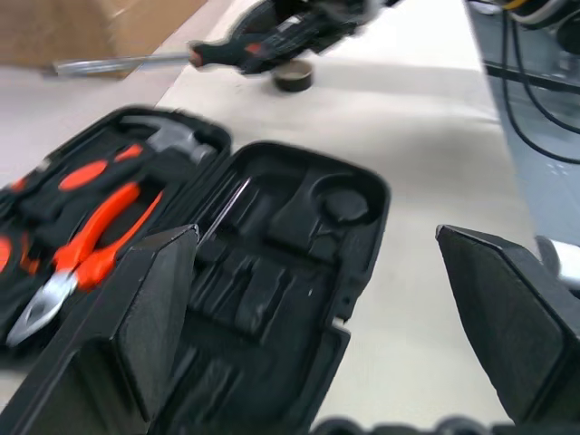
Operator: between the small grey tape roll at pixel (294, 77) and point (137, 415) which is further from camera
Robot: The small grey tape roll at pixel (294, 77).
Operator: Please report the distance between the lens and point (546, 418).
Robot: 6.2 centimetres.
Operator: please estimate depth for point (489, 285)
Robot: 7.8 centimetres.
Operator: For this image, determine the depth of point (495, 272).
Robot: 7.6 centimetres.
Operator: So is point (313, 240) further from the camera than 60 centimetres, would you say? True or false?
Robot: False.
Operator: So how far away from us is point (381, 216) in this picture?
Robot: 26.9 centimetres.
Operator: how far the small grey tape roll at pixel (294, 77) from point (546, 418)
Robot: 40.2 centimetres.
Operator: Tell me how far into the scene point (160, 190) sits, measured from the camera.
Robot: 29.4 centimetres.
